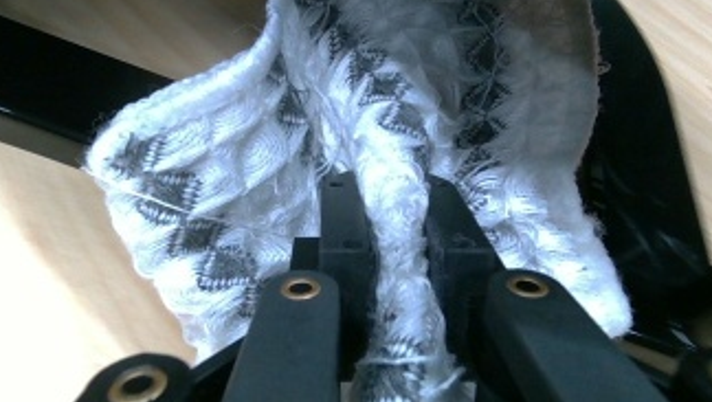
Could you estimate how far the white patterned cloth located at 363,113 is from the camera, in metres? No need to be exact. I'd say 0.10 metres.
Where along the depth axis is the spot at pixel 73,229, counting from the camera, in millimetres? Estimated at 108 millimetres.
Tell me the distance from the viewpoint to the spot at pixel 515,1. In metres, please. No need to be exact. 0.10 metres or so.
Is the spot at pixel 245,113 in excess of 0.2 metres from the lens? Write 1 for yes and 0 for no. 0
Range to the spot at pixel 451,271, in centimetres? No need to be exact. I'd say 8 centimetres.
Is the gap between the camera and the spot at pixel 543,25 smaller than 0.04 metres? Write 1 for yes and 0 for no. 0
